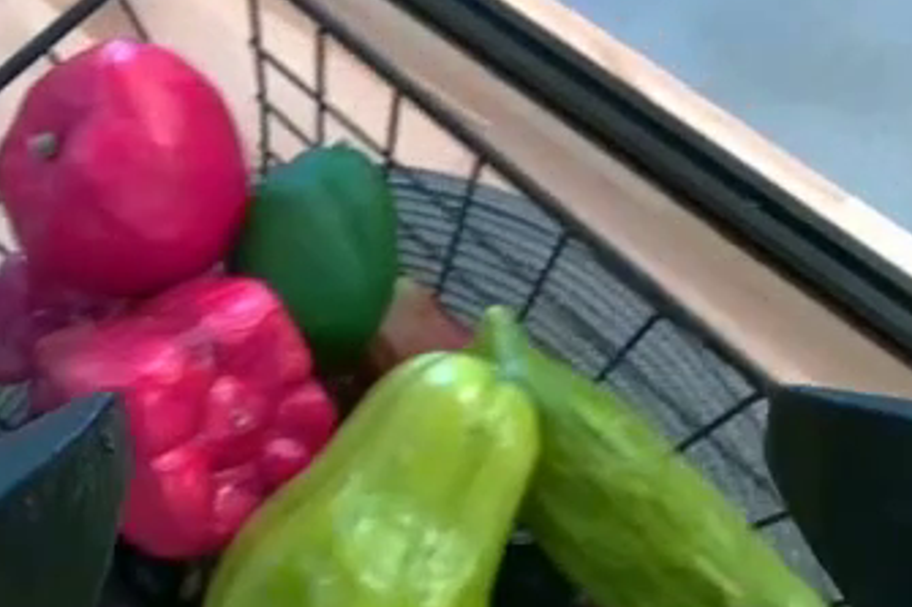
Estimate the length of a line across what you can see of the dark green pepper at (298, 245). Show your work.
Real size ≈ 4.5 cm
Edges: (244, 228), (396, 278)
Size in the image = sqrt((396 - 244)^2 + (278 - 228)^2) = 160 px
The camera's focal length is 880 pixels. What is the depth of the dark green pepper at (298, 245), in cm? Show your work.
Distance from the camera = focal length * real size / size in the image = 880 * 4.5 / 160 = 24.8 cm
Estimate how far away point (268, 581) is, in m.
0.187
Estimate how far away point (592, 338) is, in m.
0.332
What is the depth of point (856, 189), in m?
1.232
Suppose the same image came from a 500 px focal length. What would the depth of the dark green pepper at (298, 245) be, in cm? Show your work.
Distance from the camera = focal length * real size / size in the image = 500 * 4.5 / 160 = 14.1 cm
